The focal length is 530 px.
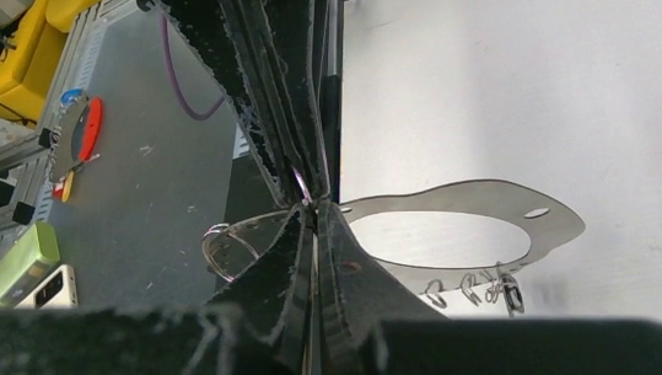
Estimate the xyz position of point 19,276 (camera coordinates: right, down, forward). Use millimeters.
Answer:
(-385, 109, 652)

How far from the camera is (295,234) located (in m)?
0.12

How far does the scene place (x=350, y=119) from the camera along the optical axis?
1.666 feet

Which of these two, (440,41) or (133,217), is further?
(133,217)

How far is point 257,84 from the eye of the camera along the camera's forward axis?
12.5 cm

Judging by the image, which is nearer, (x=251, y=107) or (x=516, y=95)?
(x=251, y=107)

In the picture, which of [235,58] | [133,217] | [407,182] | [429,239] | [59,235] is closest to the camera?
[235,58]

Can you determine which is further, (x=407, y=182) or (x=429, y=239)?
(x=407, y=182)

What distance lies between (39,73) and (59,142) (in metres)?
1.64

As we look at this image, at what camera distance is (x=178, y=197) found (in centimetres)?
59.6

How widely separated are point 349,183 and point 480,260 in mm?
141

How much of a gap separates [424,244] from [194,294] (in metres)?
0.24

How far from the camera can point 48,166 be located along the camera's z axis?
776mm

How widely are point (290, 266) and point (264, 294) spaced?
0.01 meters

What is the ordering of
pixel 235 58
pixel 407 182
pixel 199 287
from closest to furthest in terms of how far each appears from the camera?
pixel 235 58
pixel 407 182
pixel 199 287

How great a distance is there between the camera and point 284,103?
0.13 m

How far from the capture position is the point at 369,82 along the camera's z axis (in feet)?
1.69

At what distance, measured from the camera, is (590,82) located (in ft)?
1.30

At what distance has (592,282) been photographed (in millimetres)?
346

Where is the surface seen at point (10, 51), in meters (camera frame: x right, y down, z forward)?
(-1.368, -0.581, 2.186)

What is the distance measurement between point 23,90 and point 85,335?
96.28 inches

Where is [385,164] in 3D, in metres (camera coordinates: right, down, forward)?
(0.047, -0.021, 0.467)

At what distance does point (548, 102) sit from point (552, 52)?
0.155ft
